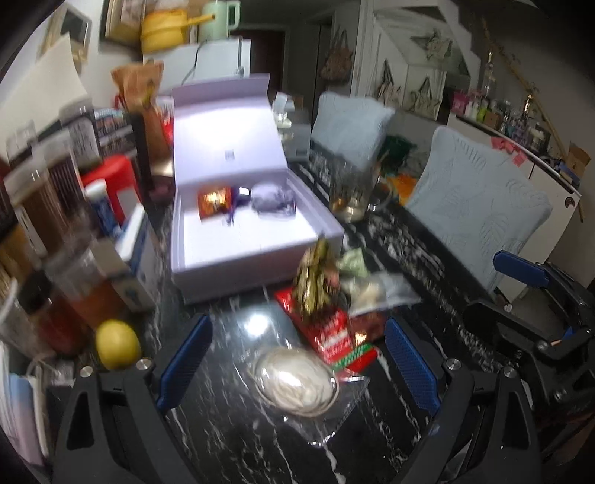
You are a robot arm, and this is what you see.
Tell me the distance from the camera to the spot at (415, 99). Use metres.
1.78 m
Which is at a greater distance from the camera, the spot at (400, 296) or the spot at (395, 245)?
the spot at (395, 245)
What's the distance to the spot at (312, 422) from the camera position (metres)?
0.17 m
